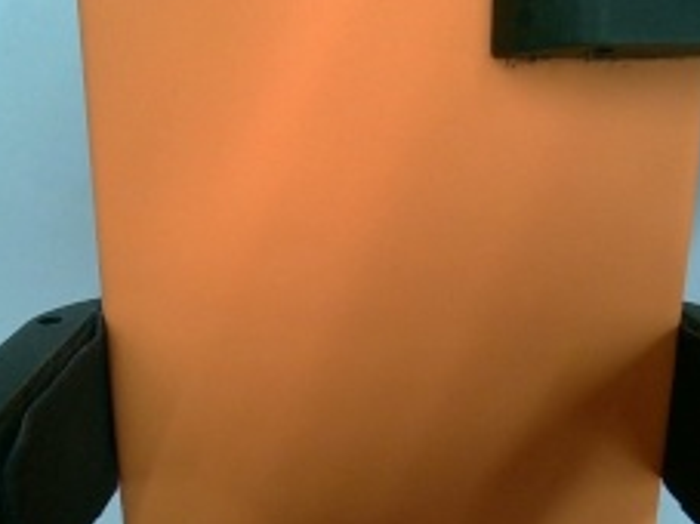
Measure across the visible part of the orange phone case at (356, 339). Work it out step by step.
Physical size ≈ 7.1 cm
Edges: (112, 339), (673, 339)
Size in pixels = 673 − 112 = 561 px
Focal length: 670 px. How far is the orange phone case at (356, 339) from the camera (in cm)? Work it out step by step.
Depth = focal length × physical size / size in pixels = 670 × 7.1 / 561 = 8.5 cm
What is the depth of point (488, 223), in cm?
8.0
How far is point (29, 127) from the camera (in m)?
0.175
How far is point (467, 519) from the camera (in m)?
0.089
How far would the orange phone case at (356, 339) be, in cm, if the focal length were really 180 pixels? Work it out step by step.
Depth = focal length × physical size / size in pixels = 180 × 7.1 / 561 = 2.3 cm
